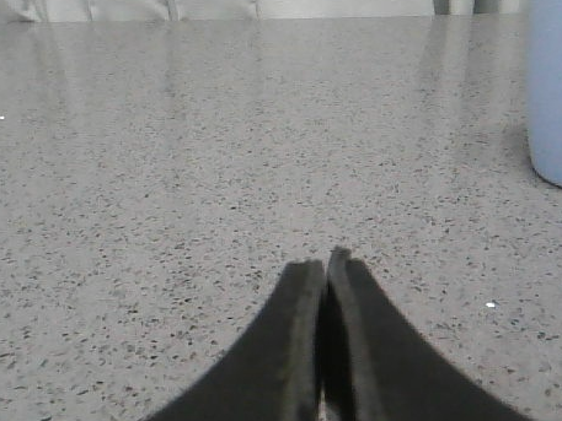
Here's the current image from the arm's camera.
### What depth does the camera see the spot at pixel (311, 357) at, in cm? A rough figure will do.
around 9 cm

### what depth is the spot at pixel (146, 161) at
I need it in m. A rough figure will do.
around 0.35 m

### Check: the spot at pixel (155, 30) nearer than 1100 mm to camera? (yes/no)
yes

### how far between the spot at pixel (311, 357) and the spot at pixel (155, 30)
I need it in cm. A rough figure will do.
around 59 cm

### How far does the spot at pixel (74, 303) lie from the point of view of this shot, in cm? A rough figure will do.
around 24 cm

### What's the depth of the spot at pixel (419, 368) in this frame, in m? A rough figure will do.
around 0.08 m

